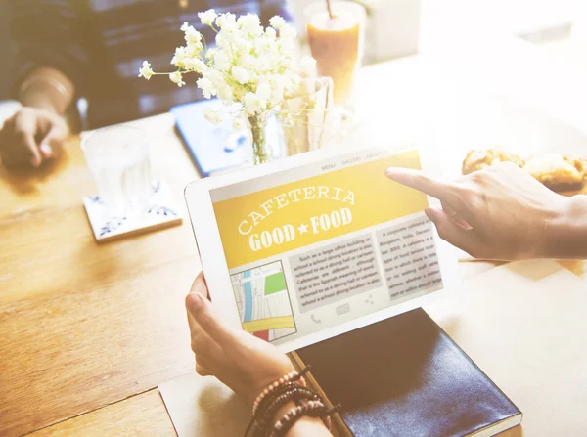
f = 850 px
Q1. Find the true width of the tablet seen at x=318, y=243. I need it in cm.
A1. 21.9 cm.

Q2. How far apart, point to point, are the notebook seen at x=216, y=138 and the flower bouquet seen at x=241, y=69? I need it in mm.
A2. 276 mm.

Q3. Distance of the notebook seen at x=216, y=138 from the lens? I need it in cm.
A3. 104.8 cm.

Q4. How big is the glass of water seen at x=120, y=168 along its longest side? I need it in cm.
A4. 10.0 cm.

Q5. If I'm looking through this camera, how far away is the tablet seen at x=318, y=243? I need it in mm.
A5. 752 mm.

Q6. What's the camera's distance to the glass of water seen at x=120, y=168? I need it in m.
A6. 0.890 m.

